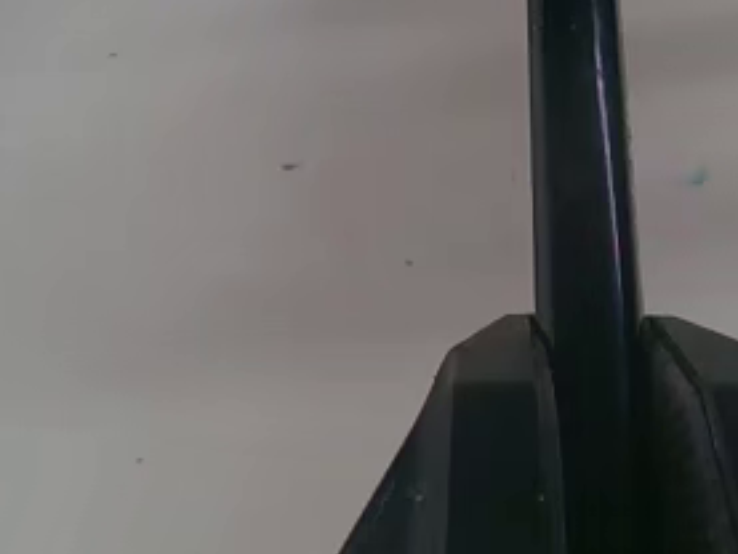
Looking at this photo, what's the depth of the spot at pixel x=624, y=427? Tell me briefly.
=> Maybe 8.4 cm.
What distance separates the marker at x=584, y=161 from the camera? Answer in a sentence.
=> It's roughly 9.8 cm from the lens.
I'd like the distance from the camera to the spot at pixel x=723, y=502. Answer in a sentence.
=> It's about 6.5 cm away.
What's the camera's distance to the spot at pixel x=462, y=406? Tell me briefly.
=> Estimated at 7.6 cm.
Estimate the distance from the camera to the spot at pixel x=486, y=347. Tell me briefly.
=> Somewhere near 8.6 cm.
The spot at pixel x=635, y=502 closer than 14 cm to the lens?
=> Yes.
